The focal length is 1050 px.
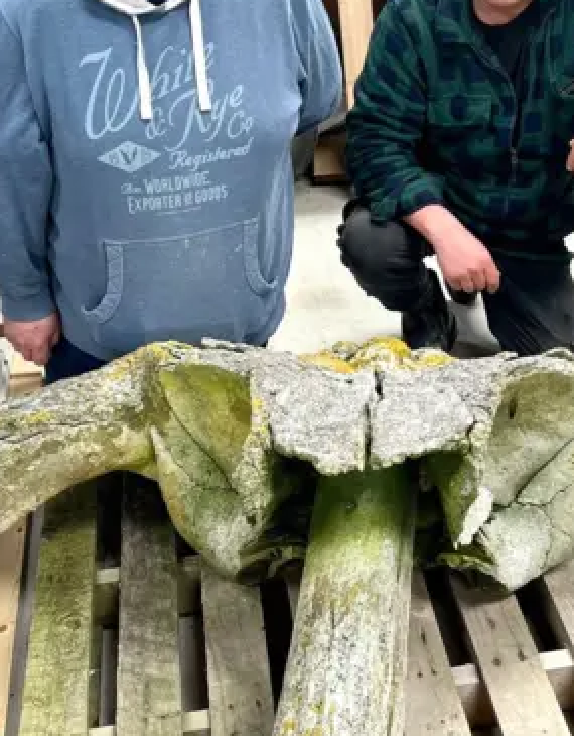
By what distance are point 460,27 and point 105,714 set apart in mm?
1912

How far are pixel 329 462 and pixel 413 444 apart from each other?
0.52 feet

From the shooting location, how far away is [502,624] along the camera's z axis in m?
2.19

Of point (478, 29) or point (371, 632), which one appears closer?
point (371, 632)

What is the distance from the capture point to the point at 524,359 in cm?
218

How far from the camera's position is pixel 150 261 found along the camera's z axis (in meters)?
2.50

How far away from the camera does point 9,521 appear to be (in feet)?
7.55

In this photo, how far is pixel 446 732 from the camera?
6.42 feet

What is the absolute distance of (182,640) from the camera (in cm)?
246

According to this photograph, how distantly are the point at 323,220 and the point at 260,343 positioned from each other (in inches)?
74.4

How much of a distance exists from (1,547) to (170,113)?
110 centimetres

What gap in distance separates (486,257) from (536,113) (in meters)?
0.42

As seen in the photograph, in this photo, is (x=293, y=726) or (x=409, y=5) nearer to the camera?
(x=293, y=726)

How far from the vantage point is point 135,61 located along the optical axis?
228 centimetres

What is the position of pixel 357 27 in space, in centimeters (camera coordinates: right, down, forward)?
(30, -146, 449)

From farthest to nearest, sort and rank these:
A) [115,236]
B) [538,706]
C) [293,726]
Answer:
[115,236]
[538,706]
[293,726]

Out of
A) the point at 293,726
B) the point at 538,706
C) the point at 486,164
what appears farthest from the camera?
the point at 486,164

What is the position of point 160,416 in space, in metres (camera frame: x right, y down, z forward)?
(-0.28, 0.11, 2.30)

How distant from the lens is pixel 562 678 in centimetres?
208

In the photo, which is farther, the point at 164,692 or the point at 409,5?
the point at 409,5

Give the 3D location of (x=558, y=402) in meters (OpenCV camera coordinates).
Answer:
(0.58, 0.07, 2.19)

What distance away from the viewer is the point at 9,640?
232 cm

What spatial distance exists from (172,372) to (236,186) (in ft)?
1.65
